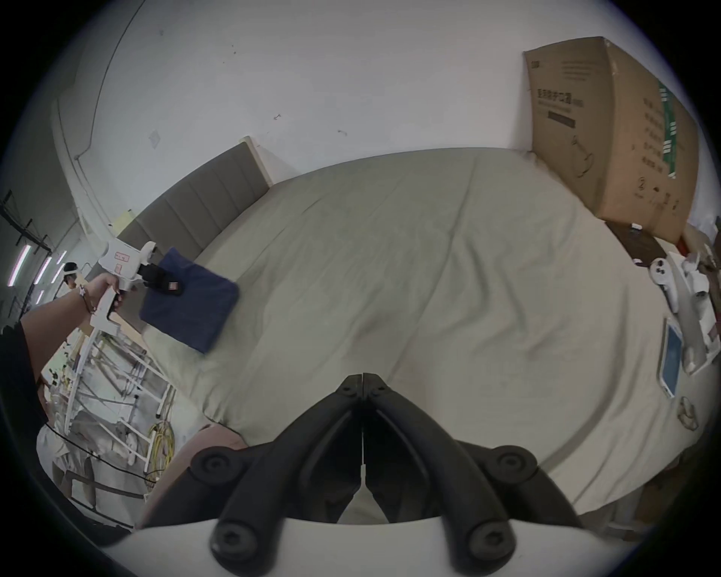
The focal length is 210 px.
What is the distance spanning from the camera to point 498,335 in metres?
0.24

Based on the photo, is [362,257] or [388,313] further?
[362,257]

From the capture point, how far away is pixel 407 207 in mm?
494

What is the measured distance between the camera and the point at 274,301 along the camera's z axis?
1.342 feet

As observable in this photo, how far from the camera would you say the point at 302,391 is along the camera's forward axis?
0.27 meters

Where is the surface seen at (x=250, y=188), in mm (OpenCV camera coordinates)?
(-649, -589, 1060)

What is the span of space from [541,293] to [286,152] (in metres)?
1.34

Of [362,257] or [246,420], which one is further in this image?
[362,257]

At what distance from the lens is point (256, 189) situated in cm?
110.0

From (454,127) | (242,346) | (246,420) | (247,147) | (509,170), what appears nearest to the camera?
(246,420)

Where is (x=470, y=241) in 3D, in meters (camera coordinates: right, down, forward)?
(0.206, -0.088, 0.359)

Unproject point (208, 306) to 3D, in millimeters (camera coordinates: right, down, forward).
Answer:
(-335, 40, 395)

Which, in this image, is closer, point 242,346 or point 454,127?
point 242,346

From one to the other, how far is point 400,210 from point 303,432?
511 mm

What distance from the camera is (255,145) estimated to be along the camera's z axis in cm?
103.4

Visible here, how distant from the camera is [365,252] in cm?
42.3

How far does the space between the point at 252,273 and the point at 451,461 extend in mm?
567

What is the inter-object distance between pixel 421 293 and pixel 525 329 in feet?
0.54

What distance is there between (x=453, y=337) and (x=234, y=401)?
35.3cm

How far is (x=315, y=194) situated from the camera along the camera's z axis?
2.505ft

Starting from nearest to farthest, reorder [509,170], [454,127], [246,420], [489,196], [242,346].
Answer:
[246,420] < [242,346] < [489,196] < [509,170] < [454,127]

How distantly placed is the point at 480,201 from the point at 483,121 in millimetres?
631

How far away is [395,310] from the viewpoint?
313mm
